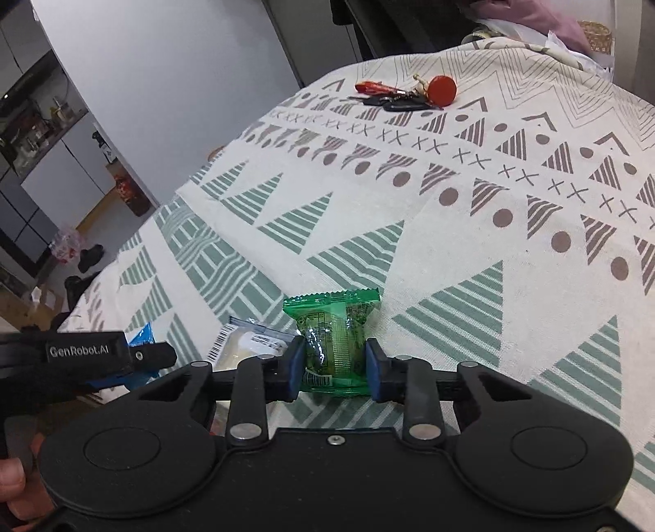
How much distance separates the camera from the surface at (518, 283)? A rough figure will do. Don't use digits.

sixteen centimetres

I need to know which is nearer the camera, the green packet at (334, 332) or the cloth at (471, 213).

the green packet

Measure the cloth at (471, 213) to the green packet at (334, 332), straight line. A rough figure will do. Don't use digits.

fourteen centimetres

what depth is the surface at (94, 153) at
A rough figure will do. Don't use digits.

one hundred sixty-six centimetres

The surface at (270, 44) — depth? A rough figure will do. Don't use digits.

one hundred seventeen centimetres

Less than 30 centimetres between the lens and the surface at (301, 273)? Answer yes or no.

yes

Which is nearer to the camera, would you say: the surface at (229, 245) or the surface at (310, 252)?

the surface at (310, 252)

